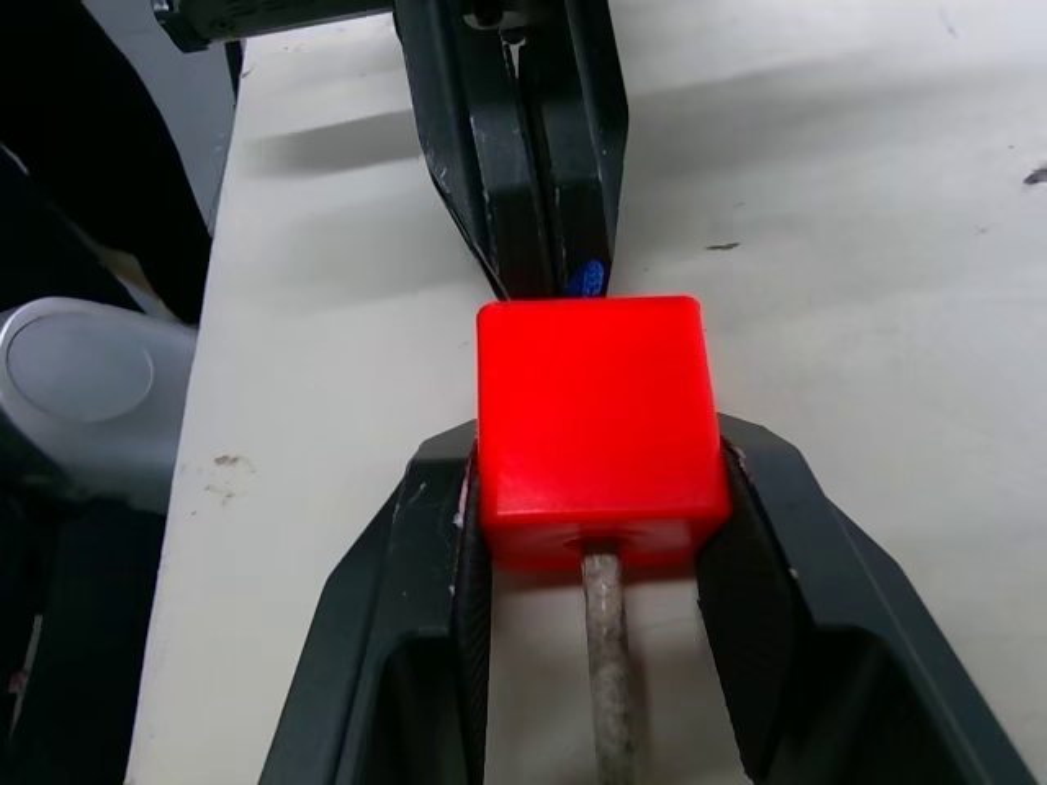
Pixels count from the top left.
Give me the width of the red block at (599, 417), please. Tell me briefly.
The red block at (599, 417) measures 2.9 cm across.
